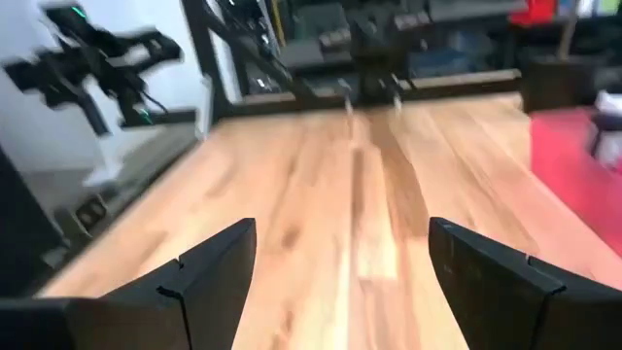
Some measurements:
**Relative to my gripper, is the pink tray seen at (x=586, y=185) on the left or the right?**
right

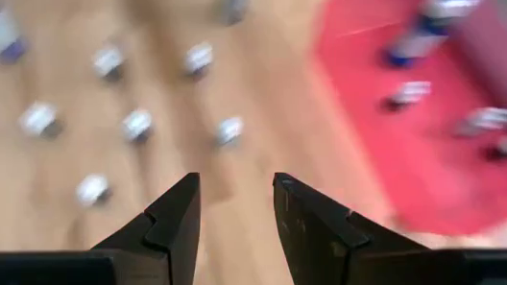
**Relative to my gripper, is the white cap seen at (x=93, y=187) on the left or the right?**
left

